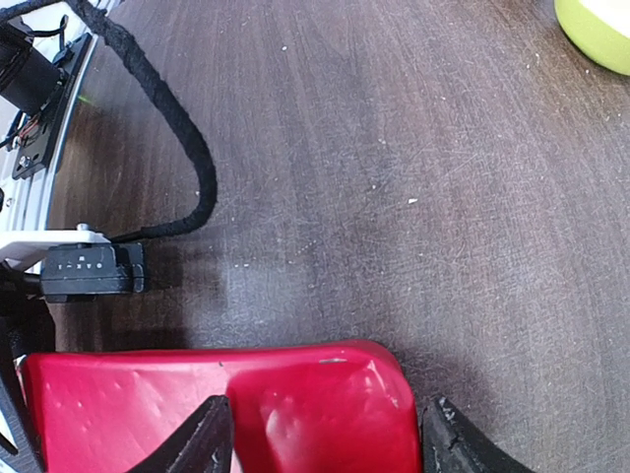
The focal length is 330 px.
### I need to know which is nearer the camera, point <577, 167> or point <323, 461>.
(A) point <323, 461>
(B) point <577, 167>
A

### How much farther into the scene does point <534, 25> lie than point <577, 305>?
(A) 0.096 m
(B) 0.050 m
B

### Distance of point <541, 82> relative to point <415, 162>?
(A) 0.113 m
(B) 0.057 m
A

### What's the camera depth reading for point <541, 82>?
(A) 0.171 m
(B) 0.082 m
A

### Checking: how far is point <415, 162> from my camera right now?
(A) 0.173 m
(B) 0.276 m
A

